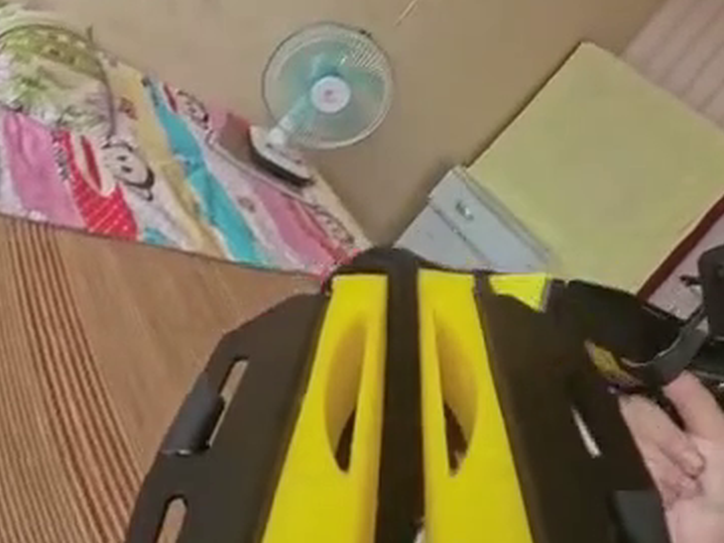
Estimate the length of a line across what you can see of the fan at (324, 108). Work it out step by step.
Real span ≈ 38.2 cm
Edge pixels: (272, 56), (358, 142)
Apparent span = √((358 − 272)² + (142 − 56)²) = 122 px
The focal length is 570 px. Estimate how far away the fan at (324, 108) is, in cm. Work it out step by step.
Depth = focal length × real span ÷ apparent span = 570 × 38.2 ÷ 122 = 178.5 cm
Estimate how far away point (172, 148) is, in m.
1.369
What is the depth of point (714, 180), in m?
2.376
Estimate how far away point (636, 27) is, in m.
3.032
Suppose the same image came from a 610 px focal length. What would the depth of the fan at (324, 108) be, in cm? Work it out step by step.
Depth = focal length × real span ÷ apparent span = 610 × 38.2 ÷ 122 = 191.0 cm
